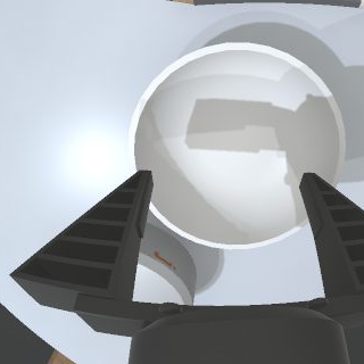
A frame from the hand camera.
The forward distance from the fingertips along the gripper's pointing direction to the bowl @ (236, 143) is 28 mm.
